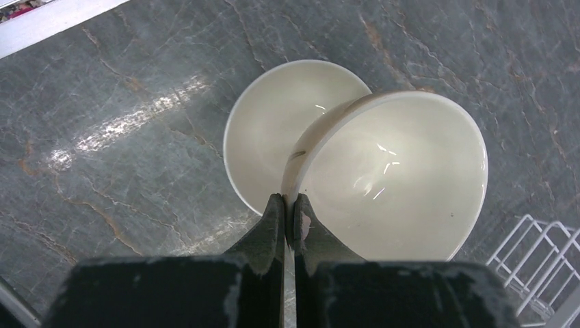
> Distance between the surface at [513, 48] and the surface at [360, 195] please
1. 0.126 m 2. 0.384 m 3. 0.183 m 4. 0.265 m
4. 0.265 m
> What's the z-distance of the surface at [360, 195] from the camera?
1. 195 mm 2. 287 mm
1. 195 mm
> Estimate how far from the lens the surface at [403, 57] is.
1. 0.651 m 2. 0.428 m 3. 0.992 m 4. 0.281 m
4. 0.281 m
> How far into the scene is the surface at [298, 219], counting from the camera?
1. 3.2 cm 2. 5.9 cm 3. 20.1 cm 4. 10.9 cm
4. 10.9 cm
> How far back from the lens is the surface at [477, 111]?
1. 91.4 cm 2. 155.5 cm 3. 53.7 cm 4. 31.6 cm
4. 31.6 cm
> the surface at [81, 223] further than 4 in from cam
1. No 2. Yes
2. Yes
